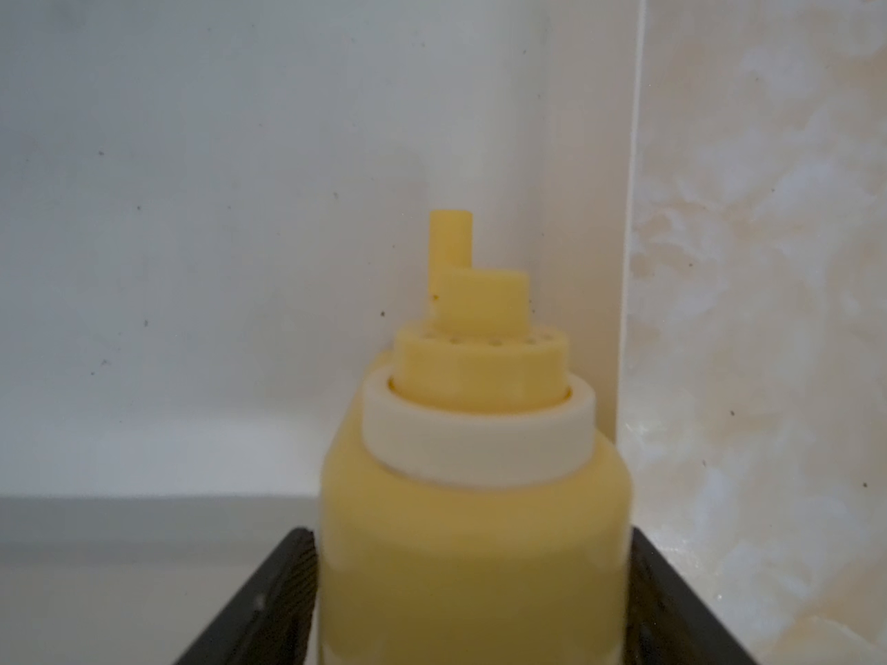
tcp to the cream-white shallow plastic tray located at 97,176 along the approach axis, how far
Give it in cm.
About 6.0 centimeters.
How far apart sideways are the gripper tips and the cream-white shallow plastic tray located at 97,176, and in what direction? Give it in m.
Left: 0.097 meters.
